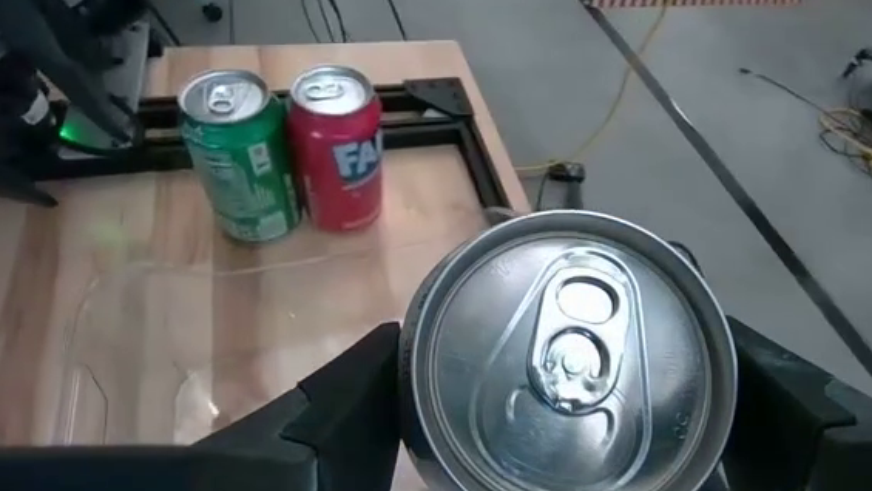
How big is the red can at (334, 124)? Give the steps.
Actual size ≈ 12.3 cm
Edge pixels: (334, 65), (334, 230)
Size in the image = 230 - 65 = 165 px
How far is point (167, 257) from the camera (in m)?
0.381
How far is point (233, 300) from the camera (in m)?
0.370
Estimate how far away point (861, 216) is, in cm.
205.3
